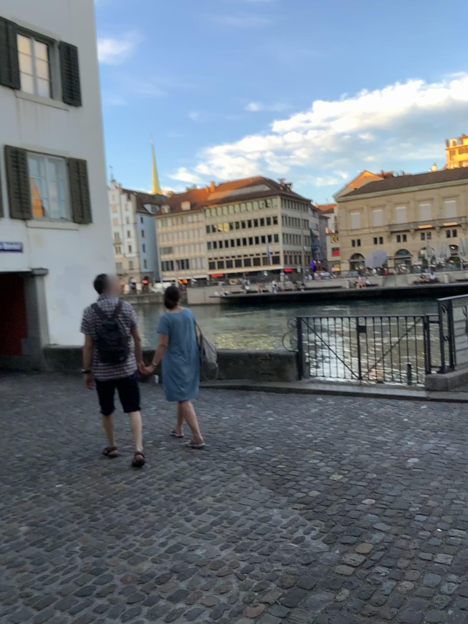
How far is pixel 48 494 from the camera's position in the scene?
12.9ft

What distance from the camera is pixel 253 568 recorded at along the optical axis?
2697 mm

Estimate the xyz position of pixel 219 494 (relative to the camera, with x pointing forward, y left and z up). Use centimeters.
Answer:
(374, 10, -136)

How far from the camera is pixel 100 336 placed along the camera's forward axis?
4570 millimetres

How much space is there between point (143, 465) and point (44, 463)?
0.98 m

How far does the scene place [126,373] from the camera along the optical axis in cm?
462

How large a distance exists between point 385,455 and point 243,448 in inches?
50.4

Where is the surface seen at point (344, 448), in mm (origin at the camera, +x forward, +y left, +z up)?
(4727, -1002, -1296)

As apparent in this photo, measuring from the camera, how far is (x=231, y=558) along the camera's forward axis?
2811 millimetres

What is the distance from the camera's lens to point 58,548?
3045 millimetres

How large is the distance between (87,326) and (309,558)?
8.91 ft

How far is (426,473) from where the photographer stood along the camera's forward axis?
3959mm

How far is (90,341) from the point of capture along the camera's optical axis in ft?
15.1

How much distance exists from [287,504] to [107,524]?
1182 millimetres

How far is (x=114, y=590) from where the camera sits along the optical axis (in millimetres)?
2561

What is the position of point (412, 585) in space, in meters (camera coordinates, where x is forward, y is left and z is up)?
(2.47, -0.84, -1.32)
